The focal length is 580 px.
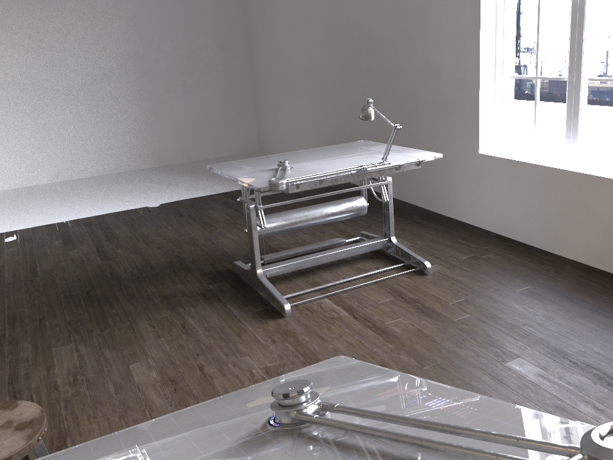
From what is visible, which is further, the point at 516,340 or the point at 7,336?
the point at 7,336

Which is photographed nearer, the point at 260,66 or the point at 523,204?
the point at 523,204

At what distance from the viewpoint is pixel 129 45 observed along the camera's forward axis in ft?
24.1

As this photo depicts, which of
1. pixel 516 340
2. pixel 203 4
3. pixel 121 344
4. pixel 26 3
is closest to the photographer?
pixel 516 340

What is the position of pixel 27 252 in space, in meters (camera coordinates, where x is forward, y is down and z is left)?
(4.78, 0.18, 2.29)

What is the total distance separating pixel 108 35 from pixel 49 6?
72 centimetres

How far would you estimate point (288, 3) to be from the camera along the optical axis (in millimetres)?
6745

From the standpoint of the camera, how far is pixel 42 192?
6860 millimetres

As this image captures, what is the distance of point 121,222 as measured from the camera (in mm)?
5436

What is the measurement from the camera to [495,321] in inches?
124

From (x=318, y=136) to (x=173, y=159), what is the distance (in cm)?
234

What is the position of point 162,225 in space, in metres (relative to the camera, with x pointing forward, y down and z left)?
(5.25, -0.04, 1.30)

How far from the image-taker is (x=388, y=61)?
5.23 m

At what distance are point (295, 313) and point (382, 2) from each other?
3163mm

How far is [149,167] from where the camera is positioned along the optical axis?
25.8 feet

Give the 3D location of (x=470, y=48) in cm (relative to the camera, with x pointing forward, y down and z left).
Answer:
(429, -137, -124)

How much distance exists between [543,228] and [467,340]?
4.80 ft

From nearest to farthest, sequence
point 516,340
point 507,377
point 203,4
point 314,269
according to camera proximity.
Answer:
point 507,377 < point 516,340 < point 314,269 < point 203,4

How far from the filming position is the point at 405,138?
5.25 m

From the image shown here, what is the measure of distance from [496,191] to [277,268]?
1.83 m

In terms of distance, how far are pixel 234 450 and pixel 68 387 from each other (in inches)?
76.8

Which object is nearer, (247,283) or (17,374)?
(17,374)

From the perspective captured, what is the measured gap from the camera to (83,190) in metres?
6.81
